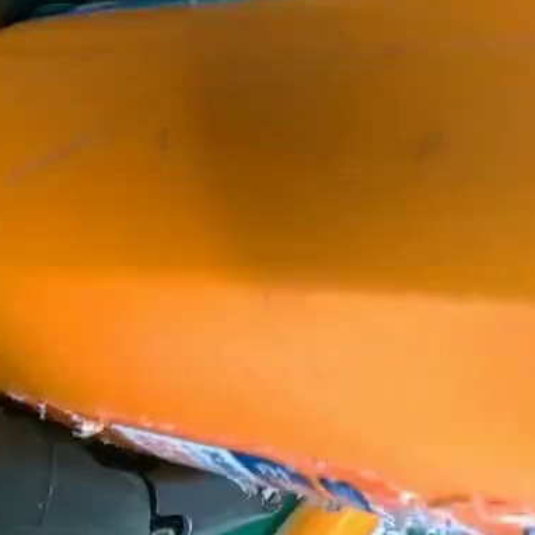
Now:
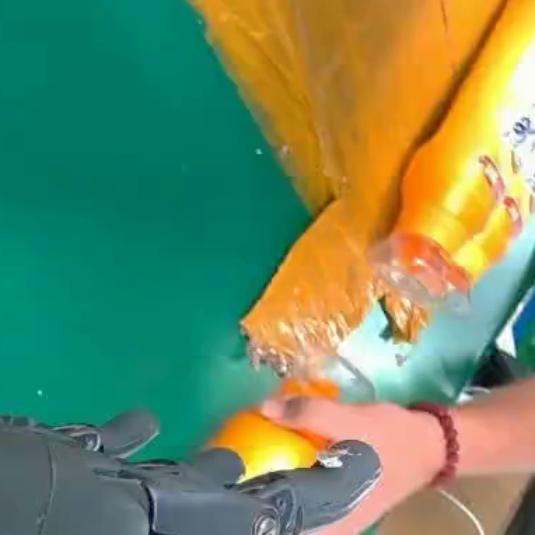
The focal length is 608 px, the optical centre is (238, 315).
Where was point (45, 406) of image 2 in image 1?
hidden
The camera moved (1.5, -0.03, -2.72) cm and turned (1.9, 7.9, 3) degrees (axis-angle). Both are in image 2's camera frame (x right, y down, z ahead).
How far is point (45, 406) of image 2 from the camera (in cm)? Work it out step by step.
In image 1: hidden, so can't triangulate
Depth by eye ≈ 32.6 cm
